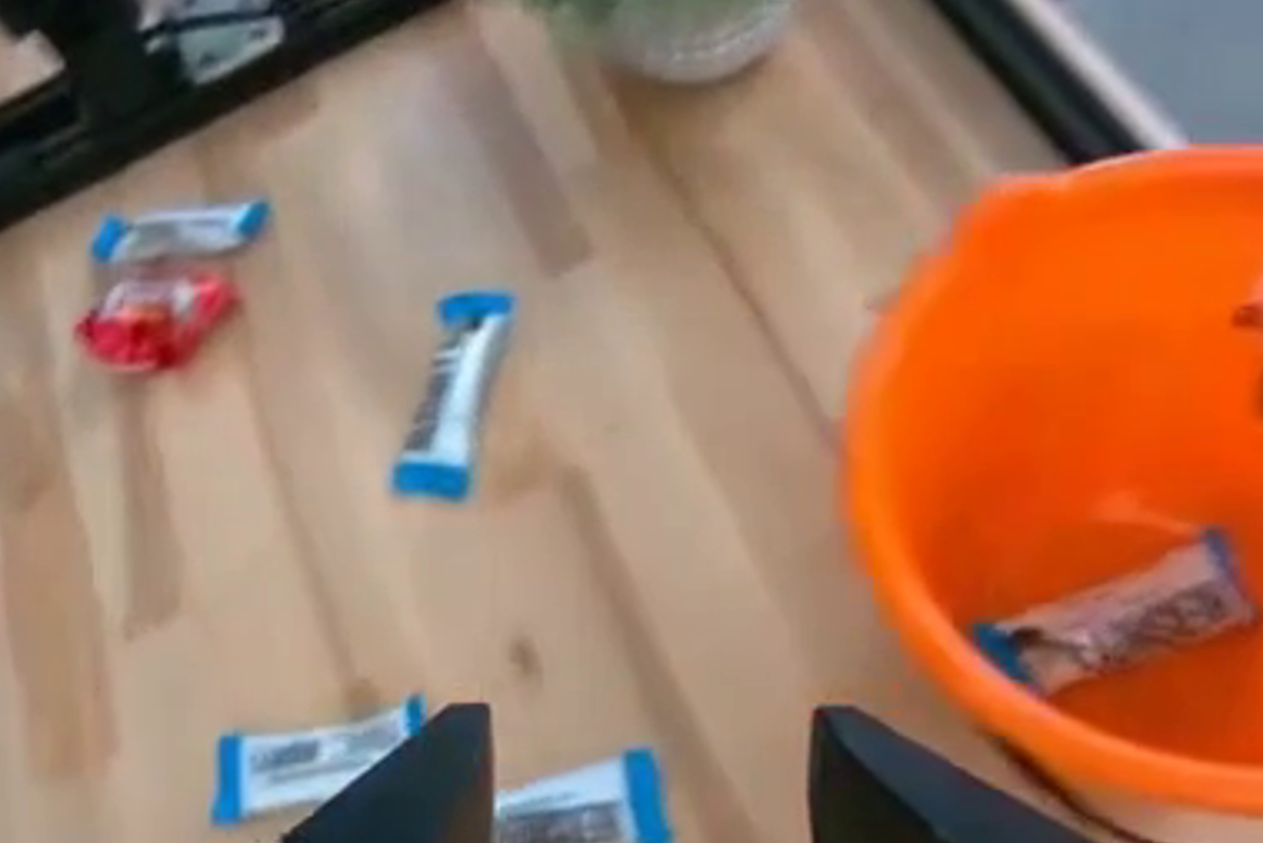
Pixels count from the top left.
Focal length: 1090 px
Let's figure out how wide the red candy at <148, 328> is. Answer in a sentence. Answer: Side to side, the width of the red candy at <148, 328> is about 5.9 cm.
distance camera the red candy at <148, 328>
Answer in a sentence. Answer: The camera is separated from the red candy at <148, 328> by 50.8 cm.
